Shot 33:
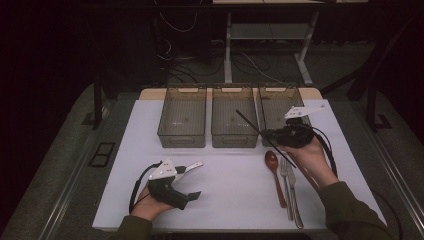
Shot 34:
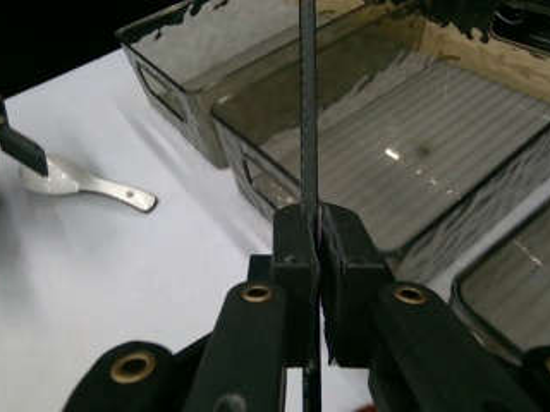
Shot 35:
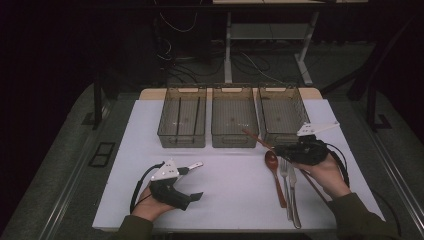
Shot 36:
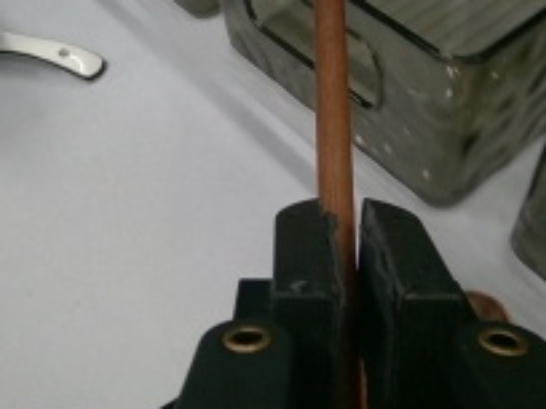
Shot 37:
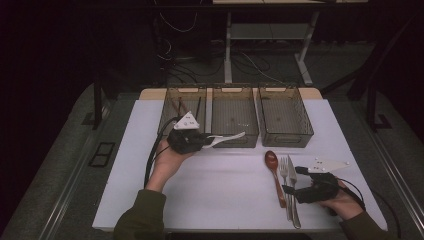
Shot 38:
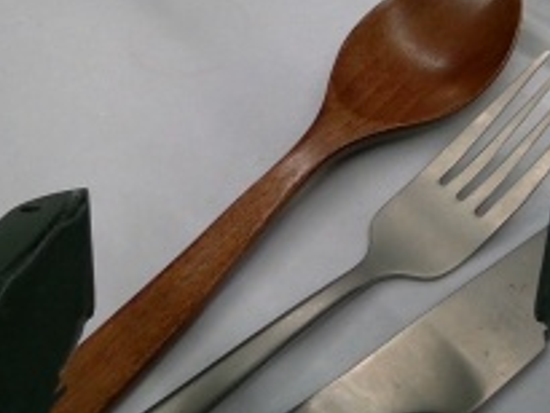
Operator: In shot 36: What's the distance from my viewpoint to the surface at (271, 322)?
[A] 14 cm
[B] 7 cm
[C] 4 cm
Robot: B
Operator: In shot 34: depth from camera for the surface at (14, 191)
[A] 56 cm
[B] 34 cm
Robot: B
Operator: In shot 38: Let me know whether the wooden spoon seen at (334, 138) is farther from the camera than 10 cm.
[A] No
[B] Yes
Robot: B
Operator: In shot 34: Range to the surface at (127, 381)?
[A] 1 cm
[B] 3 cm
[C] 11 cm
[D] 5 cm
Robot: D
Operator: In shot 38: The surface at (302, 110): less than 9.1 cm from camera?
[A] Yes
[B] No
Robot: B
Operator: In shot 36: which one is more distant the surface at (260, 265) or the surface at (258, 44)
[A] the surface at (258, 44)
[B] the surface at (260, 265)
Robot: A
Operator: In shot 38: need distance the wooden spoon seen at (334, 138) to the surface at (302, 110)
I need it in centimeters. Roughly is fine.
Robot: 2 cm
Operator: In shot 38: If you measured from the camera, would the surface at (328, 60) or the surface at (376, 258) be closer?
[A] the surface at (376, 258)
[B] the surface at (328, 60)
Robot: A
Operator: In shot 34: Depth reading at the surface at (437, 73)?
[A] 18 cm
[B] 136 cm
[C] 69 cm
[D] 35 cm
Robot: D
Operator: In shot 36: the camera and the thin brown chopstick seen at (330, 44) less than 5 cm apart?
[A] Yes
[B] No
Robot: B
